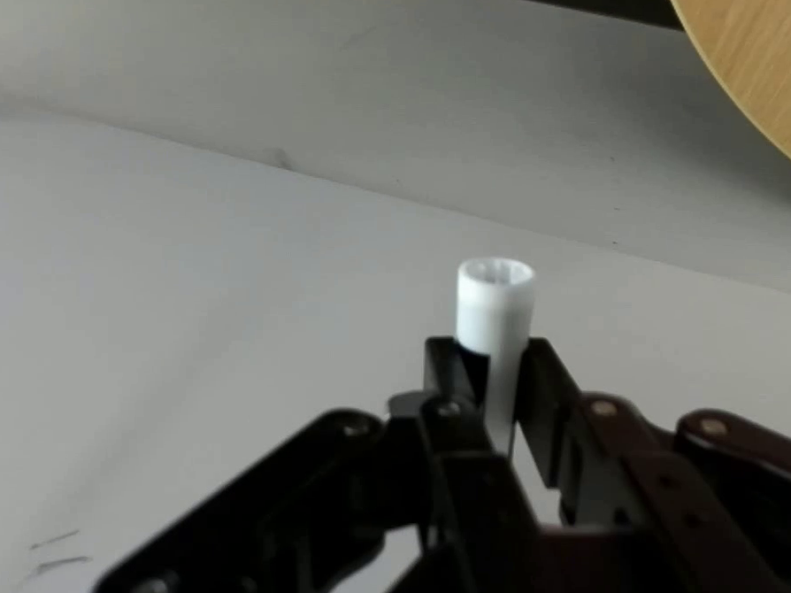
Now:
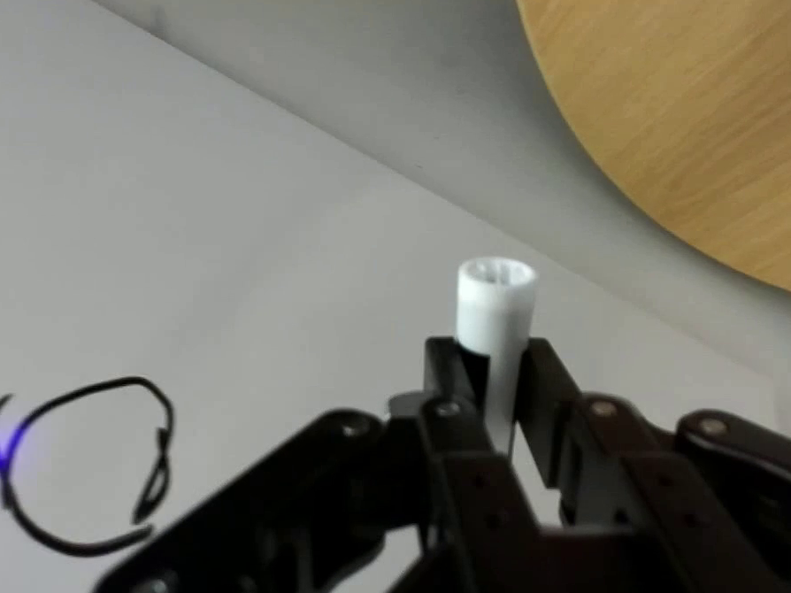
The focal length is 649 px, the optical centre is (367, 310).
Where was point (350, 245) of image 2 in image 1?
[601, 343]
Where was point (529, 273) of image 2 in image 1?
moved
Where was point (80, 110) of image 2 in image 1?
[240, 258]
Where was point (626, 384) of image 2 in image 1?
out of view
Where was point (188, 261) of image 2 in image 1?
hidden
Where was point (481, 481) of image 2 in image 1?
on the gripper
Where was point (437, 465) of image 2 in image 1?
on the gripper
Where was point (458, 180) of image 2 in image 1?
[664, 247]
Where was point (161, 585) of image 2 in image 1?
on the gripper
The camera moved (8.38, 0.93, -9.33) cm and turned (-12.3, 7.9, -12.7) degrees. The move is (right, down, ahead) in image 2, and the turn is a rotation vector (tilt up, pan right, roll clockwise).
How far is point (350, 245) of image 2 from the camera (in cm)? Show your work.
Same point in image 1: (601, 343)
Lens distortion: small
With the camera's turn undone = (601, 343) rotated by (12.3, -7.9, 12.7) degrees = (508, 245)
Parallax in x = 508 - 350 = 158 px
Pixels from centre = 508 - 367 = 141 px
Depth = (focal length * move right - pixels from centre * move ahead) / parallax = (649 * 8.38 - 141 * (-9.33)) / 158 = (5438.62 - (-1315.53)) / 158 = 6754.15 / 158 = 42.7 cm
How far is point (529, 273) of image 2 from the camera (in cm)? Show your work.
Same point in image 1: it moved, so can't triangulate
Depth by eye ≈ 16.2 cm
